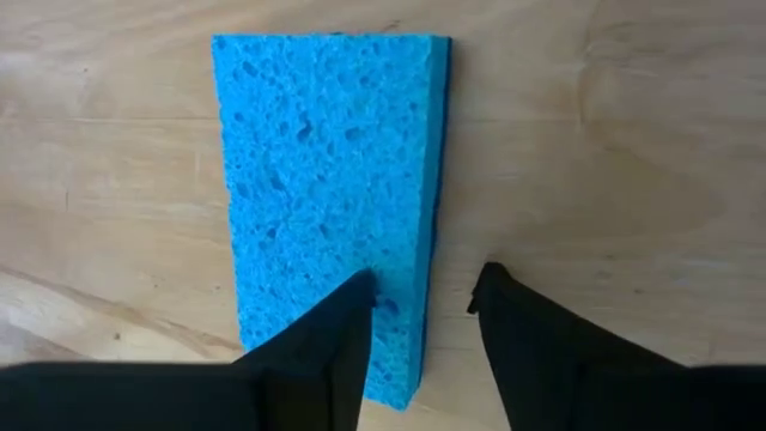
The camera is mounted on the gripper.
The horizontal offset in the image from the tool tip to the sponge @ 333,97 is 0.9in to the left.
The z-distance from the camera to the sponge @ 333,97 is 3.7in.
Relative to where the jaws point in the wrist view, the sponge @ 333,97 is 2.0in up.
